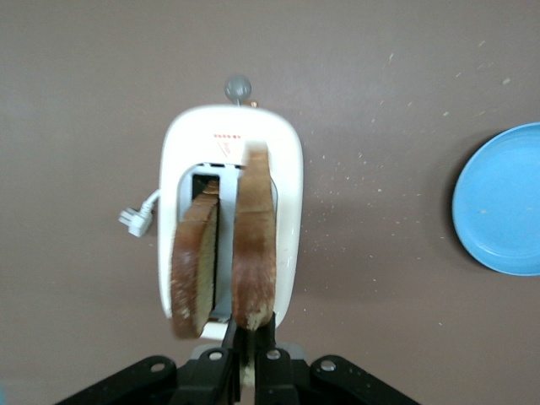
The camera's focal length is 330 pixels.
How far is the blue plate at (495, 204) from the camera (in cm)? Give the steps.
True span ≈ 17.6 cm
Edges: (496, 136), (496, 270)
Span in pixels = 270 - 136 = 134 px
Distance = focal length · true span / span in pixels = 330 · 17.6 / 134 = 43.3 cm
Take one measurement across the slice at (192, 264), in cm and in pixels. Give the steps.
True span ≈ 11.2 cm
Edges: (189, 337), (196, 195)
Span in pixels = √((196 - 189)² + (337 - 195)²) = 142 px
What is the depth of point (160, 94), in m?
0.431
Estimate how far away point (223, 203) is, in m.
0.293
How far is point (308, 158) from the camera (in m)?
0.438
